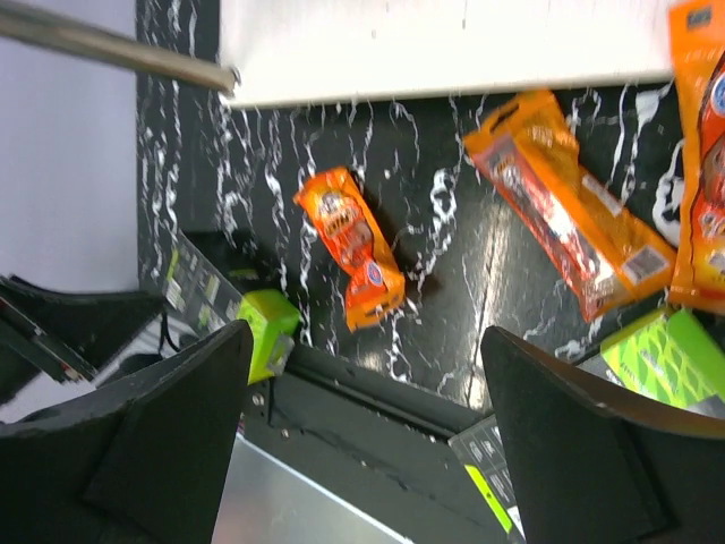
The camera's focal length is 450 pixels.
end effector approach offset of the glossy orange razor pack at [331, 198] (metres) = 0.260
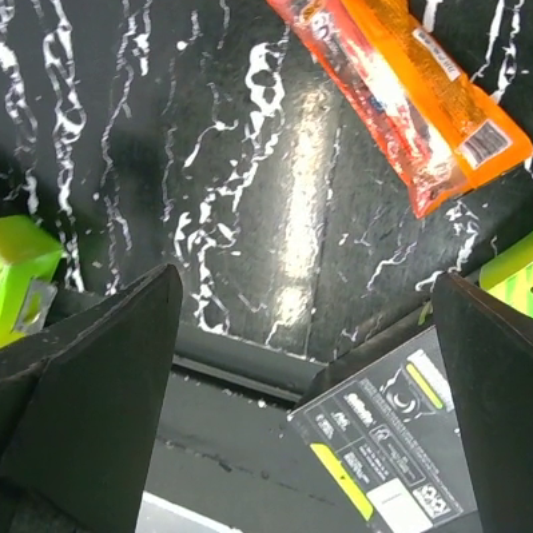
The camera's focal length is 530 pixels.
end effector approach offset of the black-and-lime Gillette blister pack at [374, 418] (metres) = 0.019
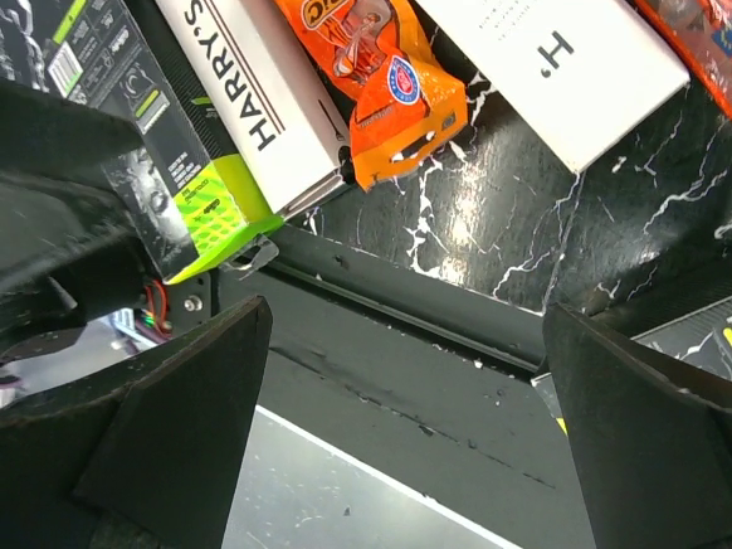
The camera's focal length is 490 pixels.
end effector approach offset of the orange BIC pack (metres) = 0.193
